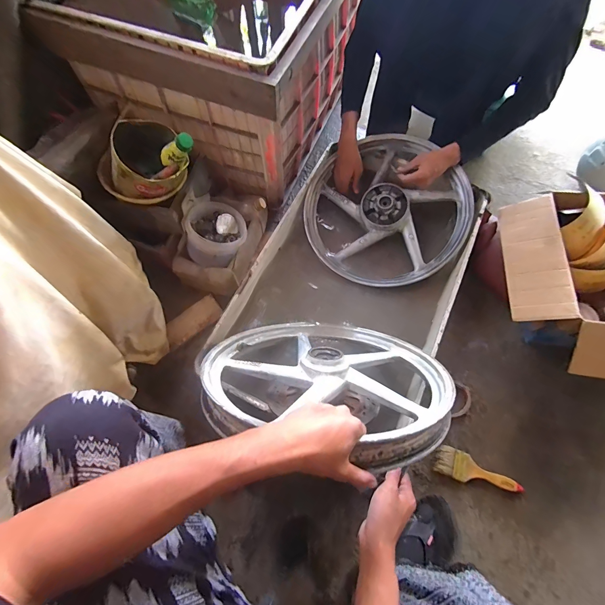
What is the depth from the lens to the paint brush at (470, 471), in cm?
68.4
